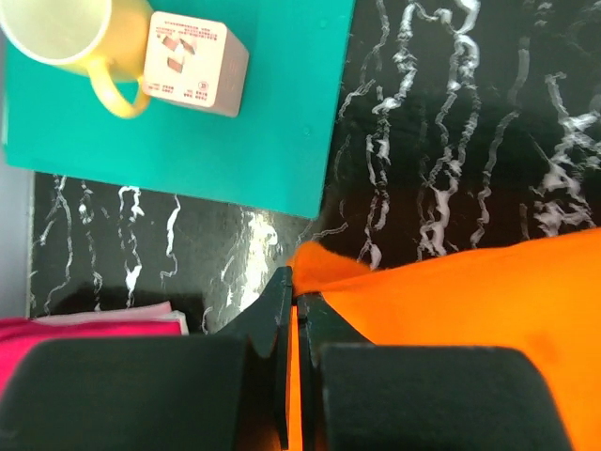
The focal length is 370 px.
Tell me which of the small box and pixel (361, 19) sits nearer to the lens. the small box
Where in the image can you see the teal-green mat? (263, 121)
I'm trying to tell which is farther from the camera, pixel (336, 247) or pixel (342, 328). pixel (336, 247)
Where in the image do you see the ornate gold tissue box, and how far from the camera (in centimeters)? no ornate gold tissue box in view
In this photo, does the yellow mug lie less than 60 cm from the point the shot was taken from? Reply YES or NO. YES
